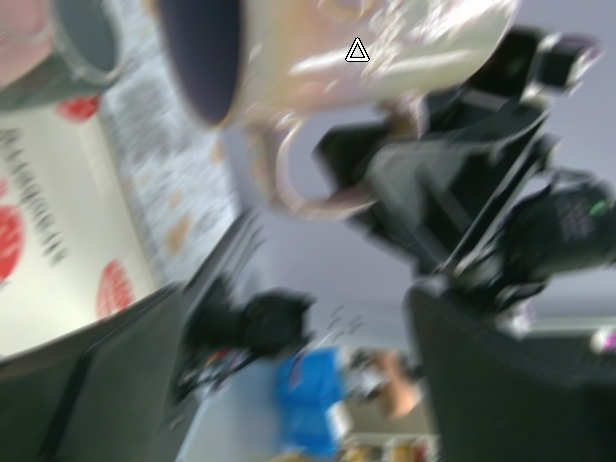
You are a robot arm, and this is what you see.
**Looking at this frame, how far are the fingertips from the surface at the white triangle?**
0.08 m

